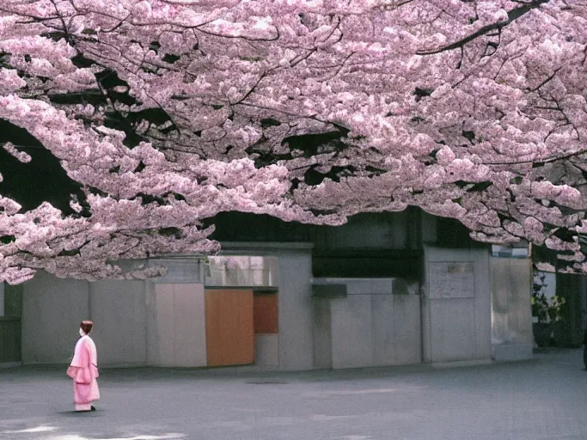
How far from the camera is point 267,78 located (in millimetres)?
10418

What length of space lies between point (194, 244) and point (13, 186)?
417 cm

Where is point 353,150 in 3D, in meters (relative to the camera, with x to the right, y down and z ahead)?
(0.91, -1.05, 14.37)

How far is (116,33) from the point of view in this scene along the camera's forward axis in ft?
31.5

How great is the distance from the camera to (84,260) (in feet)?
54.7

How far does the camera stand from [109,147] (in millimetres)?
10988

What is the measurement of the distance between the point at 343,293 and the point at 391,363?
2827 millimetres

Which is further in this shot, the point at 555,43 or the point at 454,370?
the point at 454,370

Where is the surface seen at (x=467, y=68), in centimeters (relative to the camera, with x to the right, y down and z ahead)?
(199, -174, 1088)

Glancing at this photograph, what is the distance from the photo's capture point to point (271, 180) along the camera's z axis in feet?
37.2

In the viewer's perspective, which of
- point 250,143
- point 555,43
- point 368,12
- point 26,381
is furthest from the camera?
point 26,381

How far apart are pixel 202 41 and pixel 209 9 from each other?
5.28 feet

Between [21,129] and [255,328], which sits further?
[255,328]

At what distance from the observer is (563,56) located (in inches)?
387

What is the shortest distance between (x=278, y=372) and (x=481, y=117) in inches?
526

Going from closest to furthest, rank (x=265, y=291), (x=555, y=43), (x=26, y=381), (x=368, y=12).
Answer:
(x=368, y=12)
(x=555, y=43)
(x=26, y=381)
(x=265, y=291)

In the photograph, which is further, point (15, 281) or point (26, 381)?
point (26, 381)

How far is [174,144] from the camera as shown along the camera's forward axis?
13526 mm

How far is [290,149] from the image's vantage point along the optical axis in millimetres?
15505

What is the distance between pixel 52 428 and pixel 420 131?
6.21 metres

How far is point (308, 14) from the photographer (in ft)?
30.7

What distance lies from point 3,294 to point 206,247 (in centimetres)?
638

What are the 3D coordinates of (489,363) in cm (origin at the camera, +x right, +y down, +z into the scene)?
(578, 423, 2809)
